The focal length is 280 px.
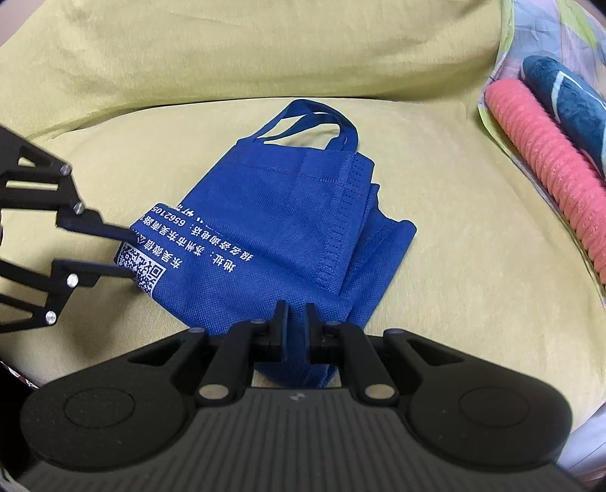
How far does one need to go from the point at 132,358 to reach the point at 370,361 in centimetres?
6.9

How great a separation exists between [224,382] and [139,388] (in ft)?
0.07

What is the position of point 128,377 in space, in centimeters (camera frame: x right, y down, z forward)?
(-4.5, 3.1, 5.8)

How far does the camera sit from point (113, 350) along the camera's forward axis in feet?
0.53

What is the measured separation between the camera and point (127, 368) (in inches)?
2.40

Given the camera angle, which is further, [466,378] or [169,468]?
[466,378]

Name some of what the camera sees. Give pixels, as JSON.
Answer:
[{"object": "yellow-green sofa", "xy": [265, 57]}]

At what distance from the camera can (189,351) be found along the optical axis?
0.253 ft

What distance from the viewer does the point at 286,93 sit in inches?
19.52

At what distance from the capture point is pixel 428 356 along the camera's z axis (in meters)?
0.08

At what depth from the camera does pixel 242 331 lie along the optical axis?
9.6 centimetres

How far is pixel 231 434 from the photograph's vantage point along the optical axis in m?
0.04

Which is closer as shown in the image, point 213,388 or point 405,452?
point 405,452

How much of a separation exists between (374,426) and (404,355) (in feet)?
0.10

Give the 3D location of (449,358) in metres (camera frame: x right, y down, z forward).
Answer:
(0.043, 0.031, 0.073)

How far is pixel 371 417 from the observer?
0.05 metres

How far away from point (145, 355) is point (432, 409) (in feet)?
0.26
